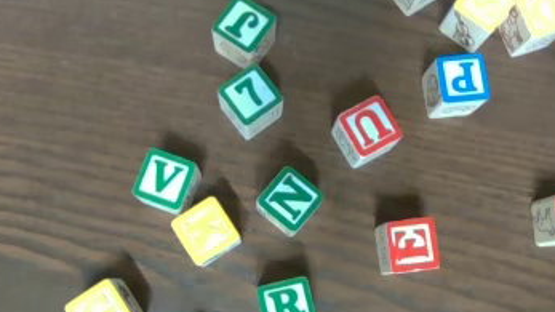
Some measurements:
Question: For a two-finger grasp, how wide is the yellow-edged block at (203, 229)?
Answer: Close to 30 mm.

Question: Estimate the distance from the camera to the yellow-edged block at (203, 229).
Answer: Somewhere near 300 mm.

